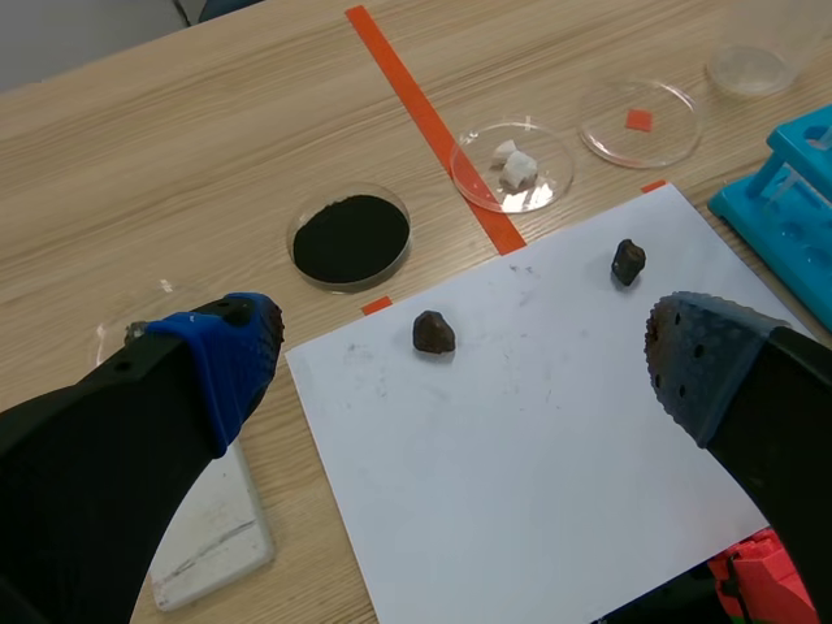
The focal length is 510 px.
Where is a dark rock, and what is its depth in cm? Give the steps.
Location: (434, 337)
Endpoints: (434, 312), (434, 352)
Apparent size = 352 − 312 = 40 px
Actual size ≈ 2.5 cm
Depth = focal length × actual size ÷ apparent size = 510 × 2.5 ÷ 40 = 31.9 cm
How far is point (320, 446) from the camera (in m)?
0.30
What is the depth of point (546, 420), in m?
0.30
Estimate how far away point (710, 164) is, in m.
0.38
